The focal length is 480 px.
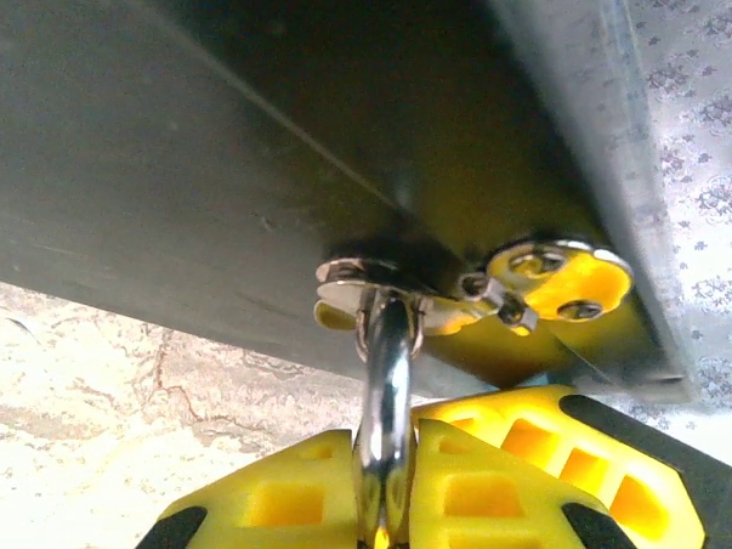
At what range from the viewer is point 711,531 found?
0.091 meters

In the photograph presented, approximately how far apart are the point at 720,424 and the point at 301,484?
693 millimetres

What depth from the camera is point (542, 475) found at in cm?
7.0

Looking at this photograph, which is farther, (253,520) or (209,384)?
(209,384)

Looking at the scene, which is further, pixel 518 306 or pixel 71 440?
pixel 71 440

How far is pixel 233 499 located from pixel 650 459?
83 mm

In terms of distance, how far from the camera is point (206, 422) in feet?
0.476

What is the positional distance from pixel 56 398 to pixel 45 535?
32mm

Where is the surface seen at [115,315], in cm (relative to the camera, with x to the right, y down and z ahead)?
(-6.4, 1.0, 12.3)

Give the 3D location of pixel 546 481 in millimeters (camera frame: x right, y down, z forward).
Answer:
(26, 30, 68)

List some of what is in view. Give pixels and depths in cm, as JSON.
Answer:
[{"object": "padlock", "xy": [385, 384], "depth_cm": 6.8}]

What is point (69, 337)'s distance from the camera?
0.115 m

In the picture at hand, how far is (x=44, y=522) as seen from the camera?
0.368ft

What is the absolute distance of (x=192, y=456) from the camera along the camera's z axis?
141mm

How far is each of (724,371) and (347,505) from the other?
68.9 cm

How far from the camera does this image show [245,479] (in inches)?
2.78

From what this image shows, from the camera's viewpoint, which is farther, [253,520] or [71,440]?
[71,440]

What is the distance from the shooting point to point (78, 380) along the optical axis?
11.7 centimetres
